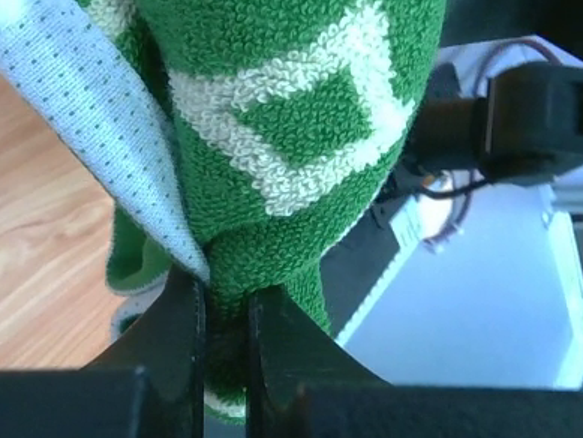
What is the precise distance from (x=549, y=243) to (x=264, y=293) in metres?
0.800

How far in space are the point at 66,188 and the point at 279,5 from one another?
233 millimetres

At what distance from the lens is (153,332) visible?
89mm

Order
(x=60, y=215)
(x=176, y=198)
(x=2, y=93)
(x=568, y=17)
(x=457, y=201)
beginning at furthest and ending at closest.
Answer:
1. (x=457, y=201)
2. (x=60, y=215)
3. (x=2, y=93)
4. (x=568, y=17)
5. (x=176, y=198)

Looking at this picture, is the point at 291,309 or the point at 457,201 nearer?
the point at 291,309

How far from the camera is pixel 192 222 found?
0.350 ft

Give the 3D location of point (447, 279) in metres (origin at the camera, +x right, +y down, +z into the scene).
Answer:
(0.153, 0.059, 0.600)

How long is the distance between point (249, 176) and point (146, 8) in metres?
0.032

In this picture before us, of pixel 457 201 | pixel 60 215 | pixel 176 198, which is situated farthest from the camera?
pixel 457 201

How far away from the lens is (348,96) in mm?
94

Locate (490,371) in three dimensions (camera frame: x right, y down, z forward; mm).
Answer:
(220, 168, 684)

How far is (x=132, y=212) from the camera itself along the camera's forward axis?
0.333 feet

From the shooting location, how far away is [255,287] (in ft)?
0.358

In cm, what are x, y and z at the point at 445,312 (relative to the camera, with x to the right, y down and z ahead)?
(15.0, 9.1, 59.8)

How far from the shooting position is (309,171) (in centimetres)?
9.9

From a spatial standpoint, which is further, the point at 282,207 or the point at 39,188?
the point at 39,188

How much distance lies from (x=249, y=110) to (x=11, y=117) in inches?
8.45

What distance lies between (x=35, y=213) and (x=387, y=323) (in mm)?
329

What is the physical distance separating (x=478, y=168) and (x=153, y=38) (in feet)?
1.354

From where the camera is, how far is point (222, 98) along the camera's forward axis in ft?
0.298

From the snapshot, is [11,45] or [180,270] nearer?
[11,45]

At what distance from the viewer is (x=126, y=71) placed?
93 millimetres

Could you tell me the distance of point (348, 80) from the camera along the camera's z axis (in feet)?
0.302
